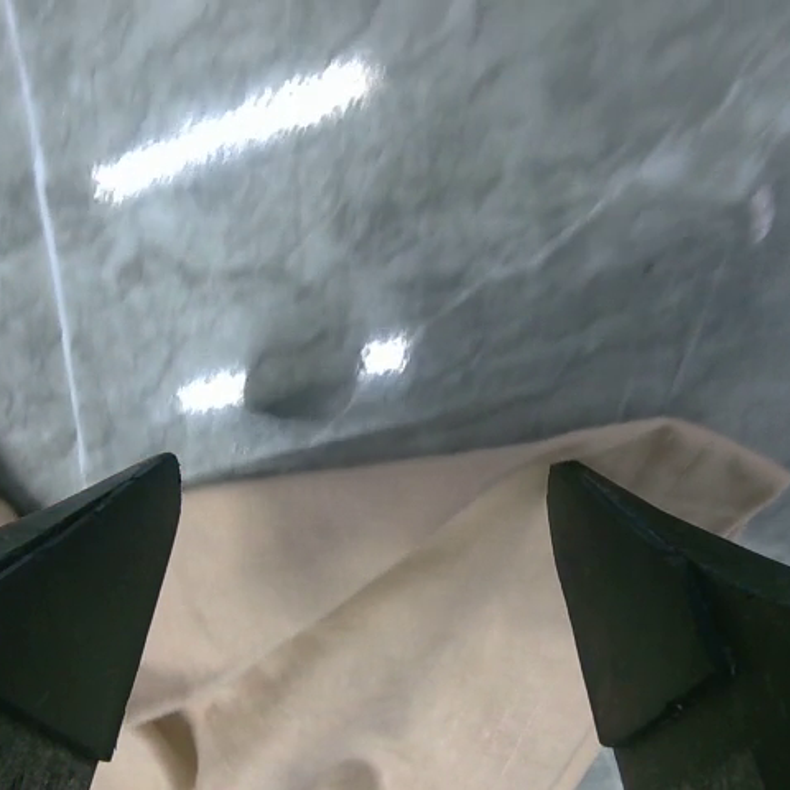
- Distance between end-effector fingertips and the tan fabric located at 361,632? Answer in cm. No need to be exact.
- 6cm.
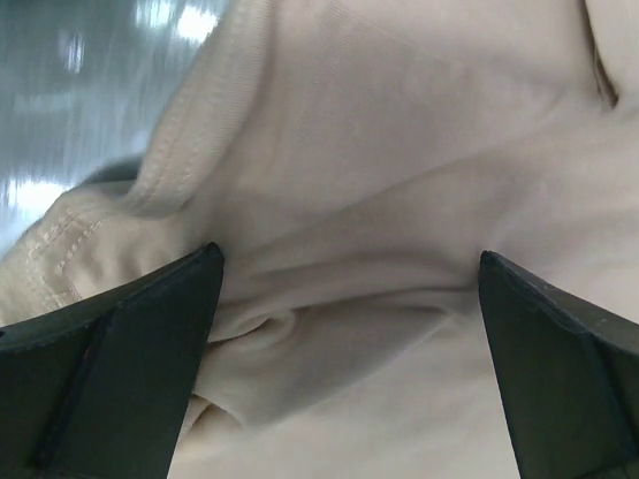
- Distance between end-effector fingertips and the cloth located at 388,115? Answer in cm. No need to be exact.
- 5cm.
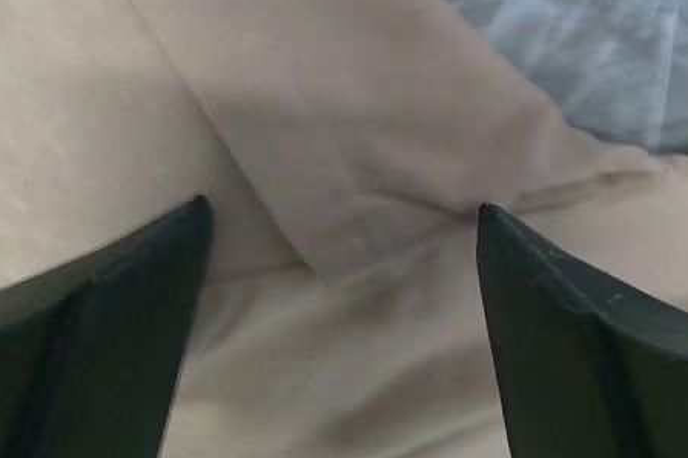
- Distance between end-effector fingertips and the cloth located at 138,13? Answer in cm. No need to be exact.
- 7cm.
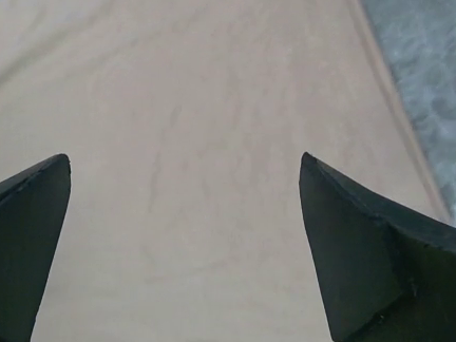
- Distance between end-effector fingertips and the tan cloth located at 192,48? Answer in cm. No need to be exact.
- 23cm.
